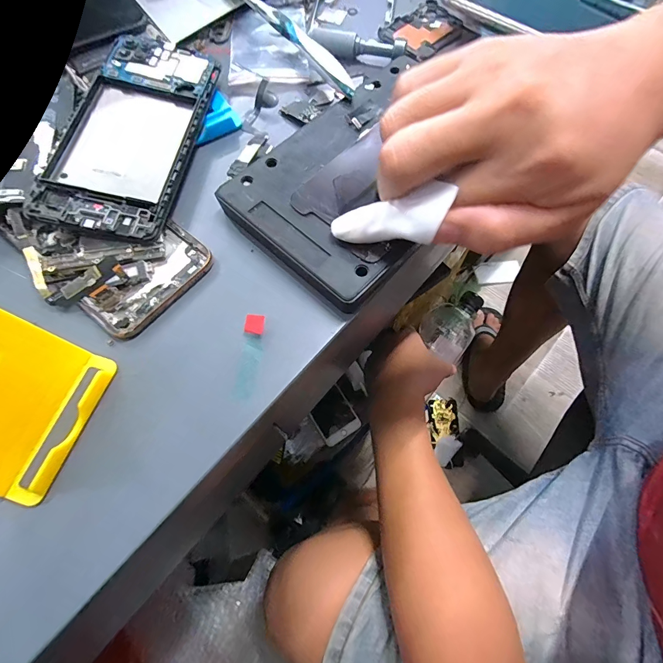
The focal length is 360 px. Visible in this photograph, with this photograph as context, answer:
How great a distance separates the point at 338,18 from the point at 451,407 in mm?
789

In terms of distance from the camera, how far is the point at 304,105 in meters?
0.261

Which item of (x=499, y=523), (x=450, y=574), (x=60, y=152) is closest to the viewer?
(x=60, y=152)

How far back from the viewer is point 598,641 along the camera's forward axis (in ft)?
0.995

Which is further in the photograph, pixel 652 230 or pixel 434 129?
pixel 652 230

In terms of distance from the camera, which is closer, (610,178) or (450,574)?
(610,178)

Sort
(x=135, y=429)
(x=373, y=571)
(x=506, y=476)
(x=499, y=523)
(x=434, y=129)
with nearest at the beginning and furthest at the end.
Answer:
(x=434, y=129) < (x=135, y=429) < (x=373, y=571) < (x=499, y=523) < (x=506, y=476)

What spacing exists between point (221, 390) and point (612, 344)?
0.505 metres

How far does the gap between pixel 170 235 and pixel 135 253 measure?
2.3cm

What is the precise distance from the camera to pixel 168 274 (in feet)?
0.683

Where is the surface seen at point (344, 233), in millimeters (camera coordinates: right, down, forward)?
(7, -52, 192)

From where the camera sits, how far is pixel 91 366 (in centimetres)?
18.4

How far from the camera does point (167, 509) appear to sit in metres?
0.161

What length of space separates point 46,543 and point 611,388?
1.814 feet

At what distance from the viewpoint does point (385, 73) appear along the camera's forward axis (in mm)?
255

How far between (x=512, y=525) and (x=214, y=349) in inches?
13.94

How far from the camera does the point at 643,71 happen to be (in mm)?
157

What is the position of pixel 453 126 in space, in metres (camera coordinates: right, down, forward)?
(0.051, -0.086, 0.152)

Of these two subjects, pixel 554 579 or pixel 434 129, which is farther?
pixel 554 579

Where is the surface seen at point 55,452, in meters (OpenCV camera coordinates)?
(-0.124, 0.054, 0.162)

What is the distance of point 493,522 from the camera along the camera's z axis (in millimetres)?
374

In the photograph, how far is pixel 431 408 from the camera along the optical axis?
88.9cm

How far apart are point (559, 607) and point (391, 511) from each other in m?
0.170
